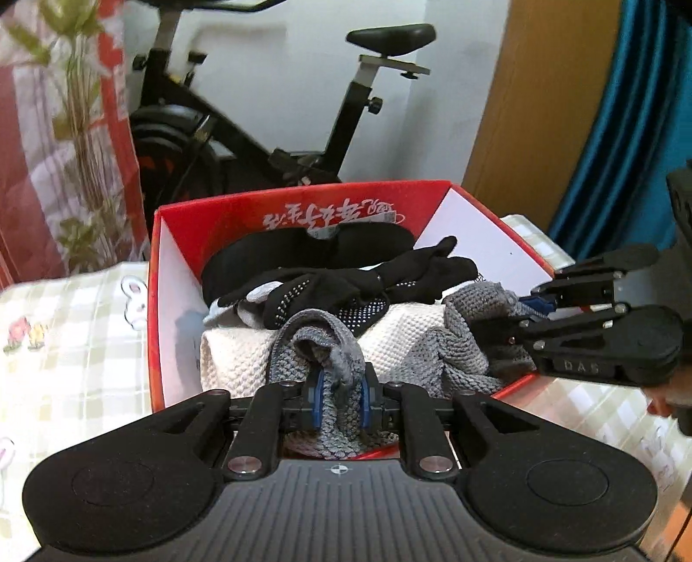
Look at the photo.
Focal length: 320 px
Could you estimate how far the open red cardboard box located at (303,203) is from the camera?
Somewhere near 28.7 cm.
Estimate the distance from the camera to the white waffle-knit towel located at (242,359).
The white waffle-knit towel located at (242,359) sits about 15.2 cm away.
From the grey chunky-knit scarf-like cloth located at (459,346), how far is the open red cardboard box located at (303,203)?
Just about 18.1 cm.
